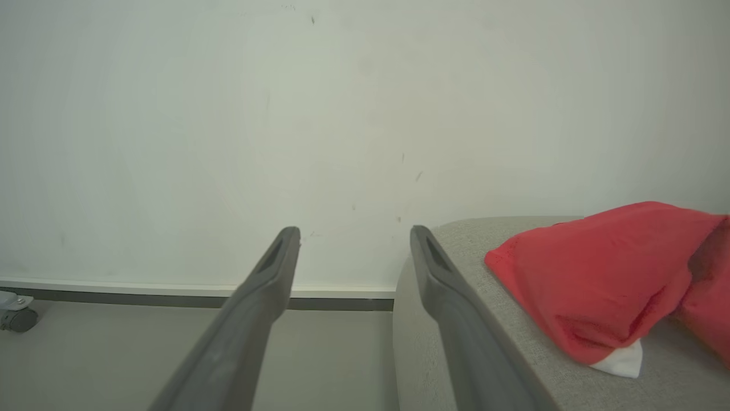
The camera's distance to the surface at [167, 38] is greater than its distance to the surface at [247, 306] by 338 millimetres.
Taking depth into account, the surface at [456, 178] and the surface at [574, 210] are 248 millimetres apart.
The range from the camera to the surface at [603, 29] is 392 millimetres.
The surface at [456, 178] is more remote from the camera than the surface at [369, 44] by 95 millimetres.
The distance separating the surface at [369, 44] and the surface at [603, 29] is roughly 347 millimetres.
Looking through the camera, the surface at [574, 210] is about 532 millimetres away.
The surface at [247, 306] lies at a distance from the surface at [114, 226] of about 708 millimetres.
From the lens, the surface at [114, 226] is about 569 millimetres away.
